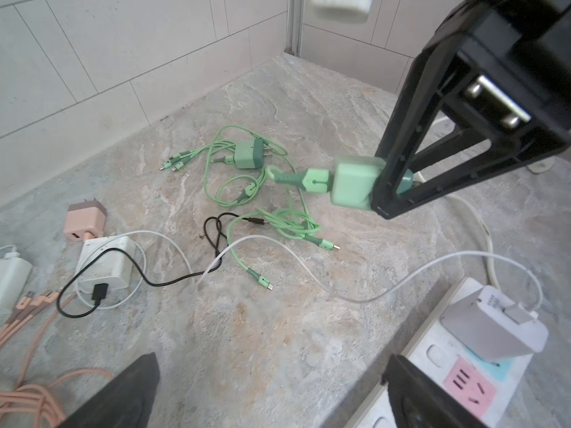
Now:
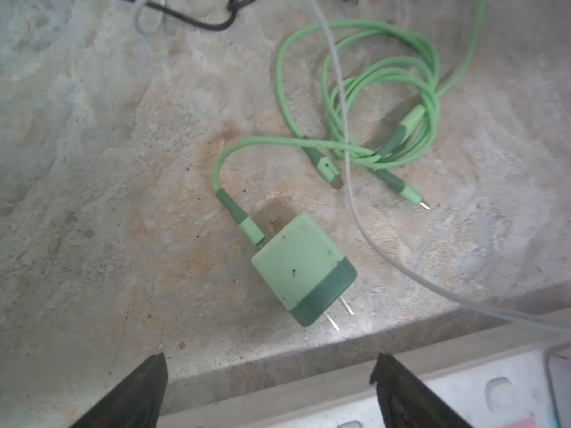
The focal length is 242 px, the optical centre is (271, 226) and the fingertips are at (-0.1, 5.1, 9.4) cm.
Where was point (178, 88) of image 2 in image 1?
[208, 304]
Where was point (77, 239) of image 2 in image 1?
[188, 417]
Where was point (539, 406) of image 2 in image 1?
[459, 349]
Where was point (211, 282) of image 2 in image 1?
[269, 395]
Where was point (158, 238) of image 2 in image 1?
[231, 387]
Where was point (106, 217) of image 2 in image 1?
[199, 393]
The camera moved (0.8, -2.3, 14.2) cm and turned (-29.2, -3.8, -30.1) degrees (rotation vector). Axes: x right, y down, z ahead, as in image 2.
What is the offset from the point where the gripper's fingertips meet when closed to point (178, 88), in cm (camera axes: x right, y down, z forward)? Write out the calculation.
Match in image 1: (208, 304)
Lens distortion: small, but non-square pixels can throw off triangulation
Depth: about 15.2 cm
Right of the camera: about -5.9 cm
Down from the camera: about -8.2 cm
Offset = (right, down, depth) - fingertips = (-5.9, -8.2, 15.2) - (-0.1, 5.1, 9.4) = (-5.8, -13.3, 5.8) cm
Between the fingers? no
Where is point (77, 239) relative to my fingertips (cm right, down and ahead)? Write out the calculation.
Match in image 1: (188, 417)
Lens distortion: small
With the camera's turn undone = (188, 417) rotated by (29.2, 3.8, 30.1) degrees = (178, 220)
Shift in x = 178 - 77 = 101 px
Pixels from centre = 178 - 271 = -93 px
Depth = (focal length * move right - pixels from centre * move ahead) / shift = (242 * 0.8 - (-93) * 14.2) / 101 = (193.6 - (-1320.6)) / 101 = 1514.2 / 101 = 15.0 cm
Right of the camera = (x - centre x) * depth / focal length = (77 - 271) * 15.0 / 242 = -12.0 cm
Down from the camera = (y - centre y) * depth / focal length = (239 - 226) * 15.0 / 242 = 0.8 cm
Offset = (right, down, depth) - fingertips = (-12.0, 0.8, 15.0) - (-0.1, 5.1, 9.4) = (-11.9, -4.3, 5.6) cm
Between the fingers? no
